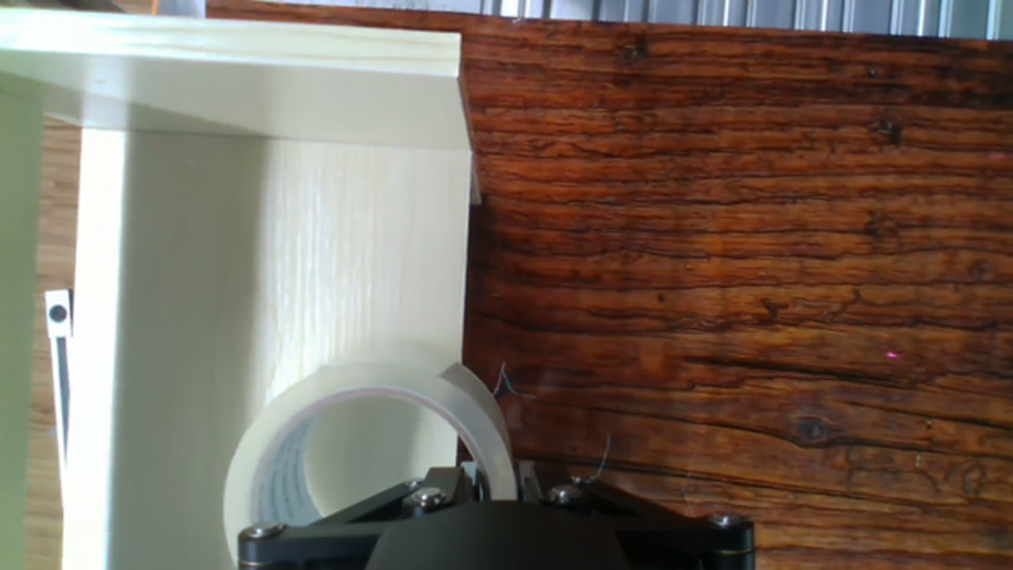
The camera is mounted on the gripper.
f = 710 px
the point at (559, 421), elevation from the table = 0.0 cm
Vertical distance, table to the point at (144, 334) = 26.0 cm
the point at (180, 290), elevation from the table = 26.0 cm
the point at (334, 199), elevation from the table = 26.1 cm
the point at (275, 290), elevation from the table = 26.0 cm
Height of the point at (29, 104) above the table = 31.7 cm
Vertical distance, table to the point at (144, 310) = 26.1 cm
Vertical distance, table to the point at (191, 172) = 26.1 cm
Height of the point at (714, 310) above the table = 0.0 cm
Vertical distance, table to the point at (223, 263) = 26.0 cm
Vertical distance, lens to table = 57.3 cm
